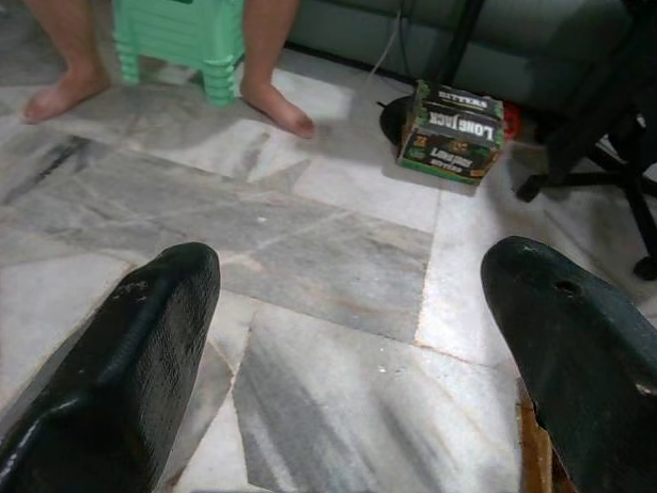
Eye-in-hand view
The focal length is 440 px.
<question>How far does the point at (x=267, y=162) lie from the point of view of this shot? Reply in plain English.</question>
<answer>That's 42.1 inches.</answer>
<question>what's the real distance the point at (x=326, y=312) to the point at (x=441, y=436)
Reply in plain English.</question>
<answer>Around 11.7 inches.</answer>
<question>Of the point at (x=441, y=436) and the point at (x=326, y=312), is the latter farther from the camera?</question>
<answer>yes</answer>
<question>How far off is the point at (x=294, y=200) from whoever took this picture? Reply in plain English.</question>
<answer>Close to 39.5 inches.</answer>
